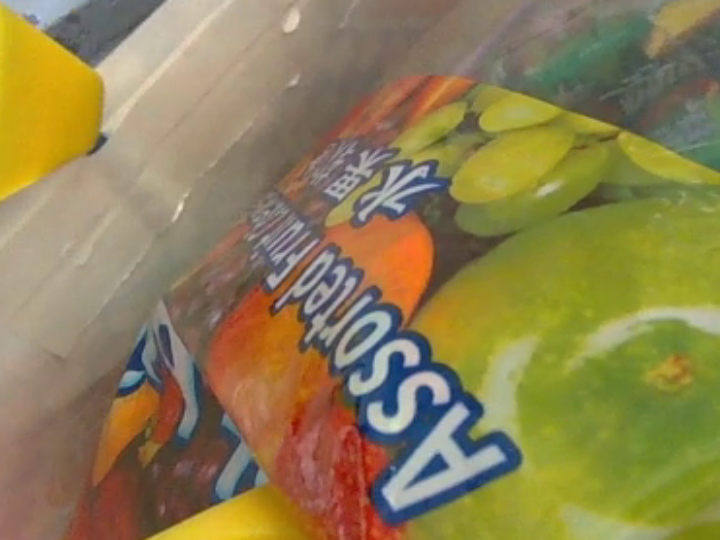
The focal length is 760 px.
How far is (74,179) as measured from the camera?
0.536 ft

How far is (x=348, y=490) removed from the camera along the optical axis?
0.068 meters

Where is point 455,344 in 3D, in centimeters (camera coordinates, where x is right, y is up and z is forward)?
(0.9, -0.7, 7.1)

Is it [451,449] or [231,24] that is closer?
[451,449]

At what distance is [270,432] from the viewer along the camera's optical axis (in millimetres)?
80

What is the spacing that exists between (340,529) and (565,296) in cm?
2.8

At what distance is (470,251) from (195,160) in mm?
123

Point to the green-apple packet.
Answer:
(674, 414)

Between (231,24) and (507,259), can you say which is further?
(231,24)

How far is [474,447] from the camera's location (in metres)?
0.063

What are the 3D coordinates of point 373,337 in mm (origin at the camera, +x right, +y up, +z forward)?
(1, -7, 78)

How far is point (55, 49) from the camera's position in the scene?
0.428 feet

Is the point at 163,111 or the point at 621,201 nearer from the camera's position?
the point at 621,201

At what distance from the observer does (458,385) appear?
0.067m

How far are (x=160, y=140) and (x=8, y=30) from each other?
6.0cm

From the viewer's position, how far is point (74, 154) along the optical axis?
0.144 metres

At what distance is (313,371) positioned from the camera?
8.1cm
